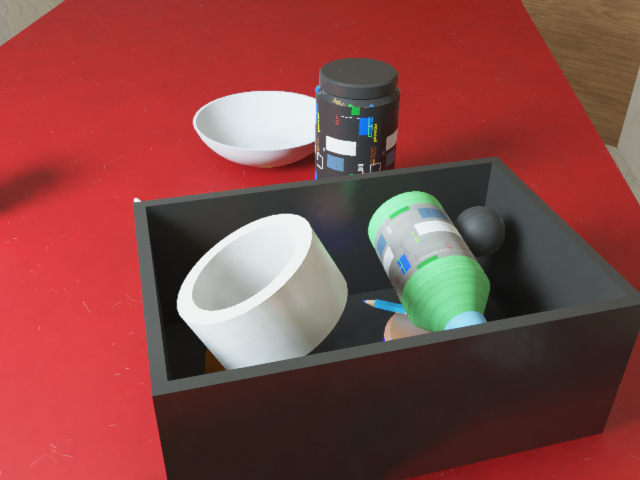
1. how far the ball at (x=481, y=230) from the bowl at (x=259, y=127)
approx. 435 millimeters
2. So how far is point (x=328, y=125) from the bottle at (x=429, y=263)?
approx. 236 millimeters
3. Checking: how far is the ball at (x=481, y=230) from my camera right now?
approx. 523 millimeters
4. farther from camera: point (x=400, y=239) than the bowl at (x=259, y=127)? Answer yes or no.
no
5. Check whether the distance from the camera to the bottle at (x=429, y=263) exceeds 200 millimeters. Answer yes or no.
yes
